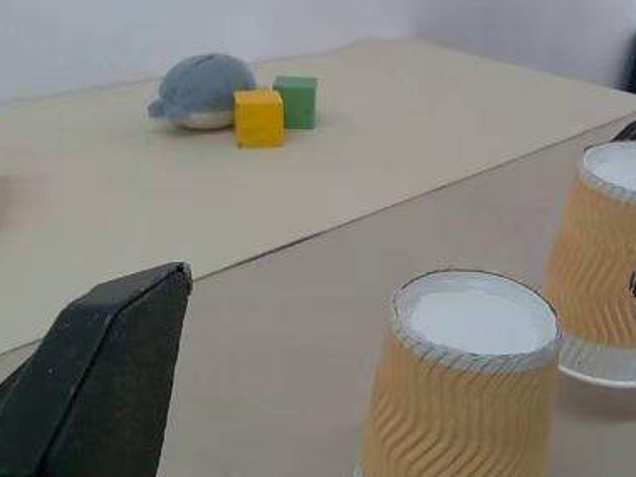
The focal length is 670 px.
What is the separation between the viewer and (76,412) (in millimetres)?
64

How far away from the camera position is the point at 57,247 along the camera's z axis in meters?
0.403

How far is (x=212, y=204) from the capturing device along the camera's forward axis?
463mm

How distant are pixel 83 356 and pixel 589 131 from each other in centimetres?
64.8

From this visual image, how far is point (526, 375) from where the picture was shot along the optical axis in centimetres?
18.5

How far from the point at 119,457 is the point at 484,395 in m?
0.133

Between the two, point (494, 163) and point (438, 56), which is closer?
point (494, 163)

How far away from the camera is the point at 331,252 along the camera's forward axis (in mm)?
407

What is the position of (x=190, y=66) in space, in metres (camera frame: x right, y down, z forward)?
(-0.111, -0.150, 0.585)

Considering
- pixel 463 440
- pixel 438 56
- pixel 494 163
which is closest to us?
pixel 463 440

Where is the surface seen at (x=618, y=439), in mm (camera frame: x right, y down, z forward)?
(122, 82, 260)

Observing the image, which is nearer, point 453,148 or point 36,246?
point 36,246

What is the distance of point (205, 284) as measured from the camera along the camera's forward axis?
0.373 metres

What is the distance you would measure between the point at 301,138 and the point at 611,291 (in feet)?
1.213

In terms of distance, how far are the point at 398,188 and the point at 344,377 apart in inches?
8.81

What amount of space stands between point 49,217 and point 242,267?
0.143 meters

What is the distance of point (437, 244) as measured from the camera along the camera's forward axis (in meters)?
0.421

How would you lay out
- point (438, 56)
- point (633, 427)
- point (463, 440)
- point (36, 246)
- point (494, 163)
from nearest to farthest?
point (463, 440), point (633, 427), point (36, 246), point (494, 163), point (438, 56)

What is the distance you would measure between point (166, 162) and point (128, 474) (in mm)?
470

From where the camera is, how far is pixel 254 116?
0.552 meters

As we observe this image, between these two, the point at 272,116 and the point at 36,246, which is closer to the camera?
the point at 36,246

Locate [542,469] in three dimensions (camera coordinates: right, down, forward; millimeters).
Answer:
(73, 75, 210)

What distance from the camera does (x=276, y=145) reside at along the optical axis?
1.853 ft
